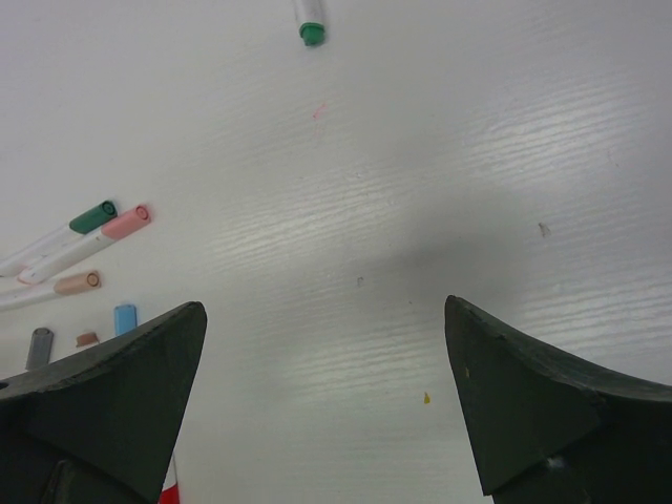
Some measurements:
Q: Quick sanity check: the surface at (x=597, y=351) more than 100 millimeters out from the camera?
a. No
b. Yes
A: b
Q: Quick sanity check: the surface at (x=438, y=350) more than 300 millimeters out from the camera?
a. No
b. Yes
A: a
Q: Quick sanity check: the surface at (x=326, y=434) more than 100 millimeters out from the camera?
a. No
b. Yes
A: b
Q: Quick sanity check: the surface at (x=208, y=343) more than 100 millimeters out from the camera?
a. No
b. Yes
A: b
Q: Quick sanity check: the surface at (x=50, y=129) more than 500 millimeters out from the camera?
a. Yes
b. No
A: b
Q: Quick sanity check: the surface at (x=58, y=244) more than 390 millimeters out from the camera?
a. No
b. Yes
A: a
